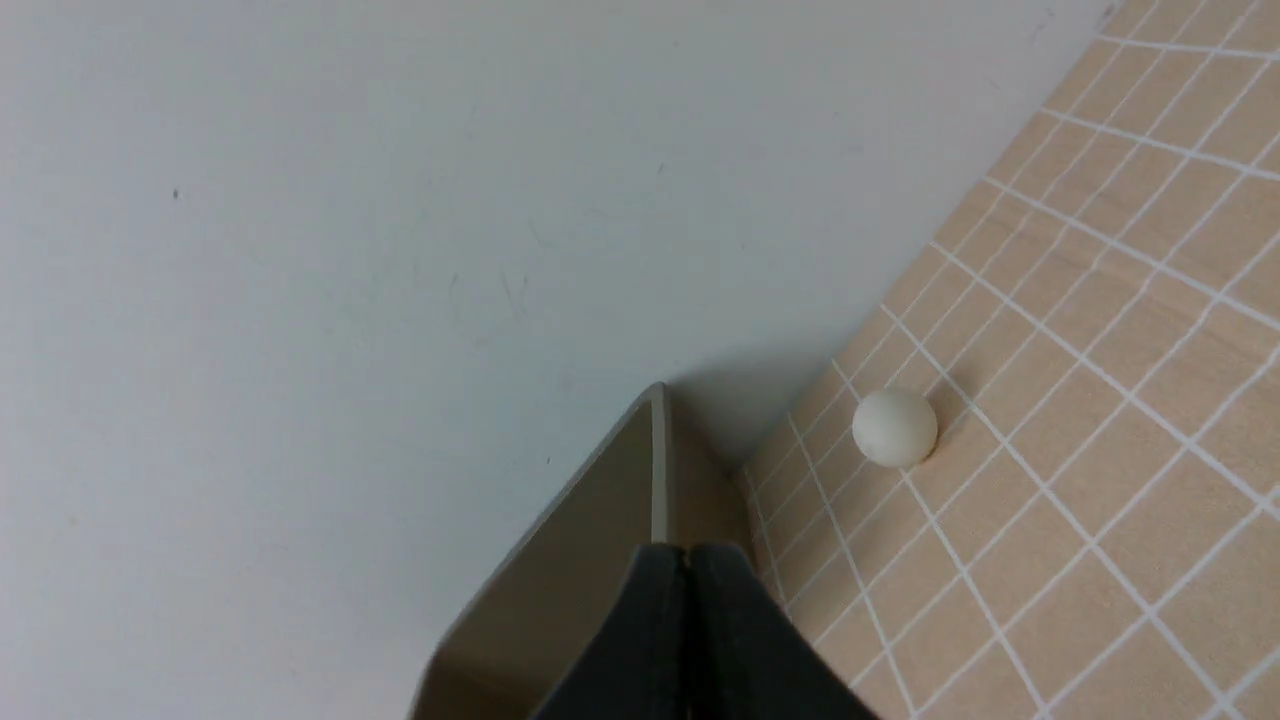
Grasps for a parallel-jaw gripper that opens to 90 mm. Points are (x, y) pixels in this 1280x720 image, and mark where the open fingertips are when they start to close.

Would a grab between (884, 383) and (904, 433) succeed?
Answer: No

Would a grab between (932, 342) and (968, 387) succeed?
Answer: No

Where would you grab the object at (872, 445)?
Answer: [[877, 480], [951, 402]]

